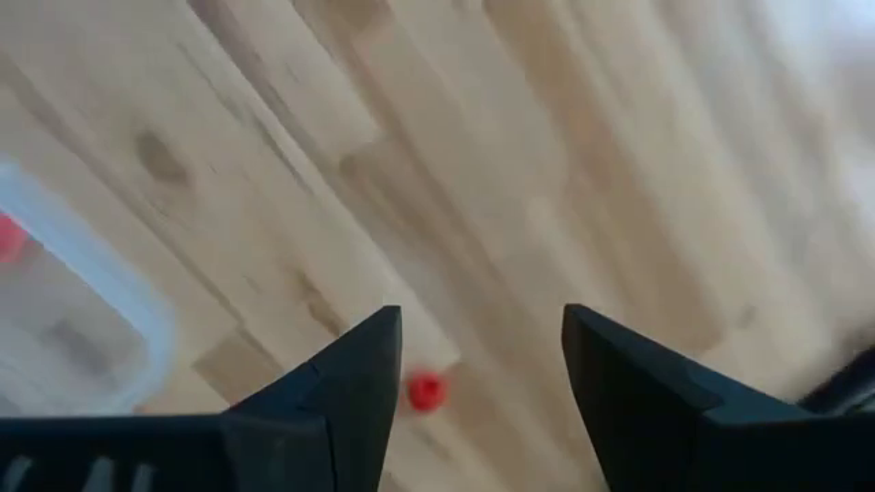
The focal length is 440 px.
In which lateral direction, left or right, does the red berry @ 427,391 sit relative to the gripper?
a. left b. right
a

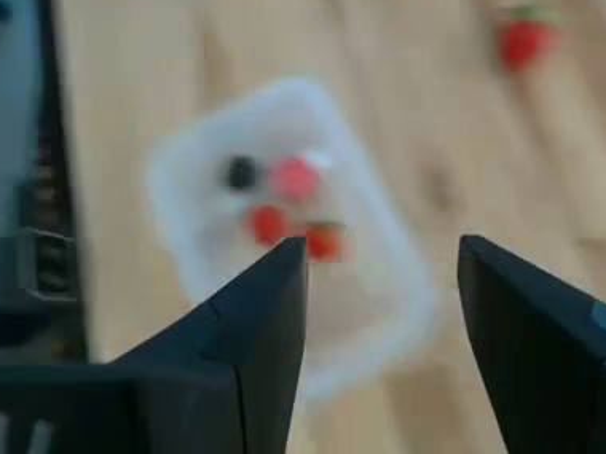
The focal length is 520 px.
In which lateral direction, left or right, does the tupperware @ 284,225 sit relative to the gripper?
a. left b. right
a

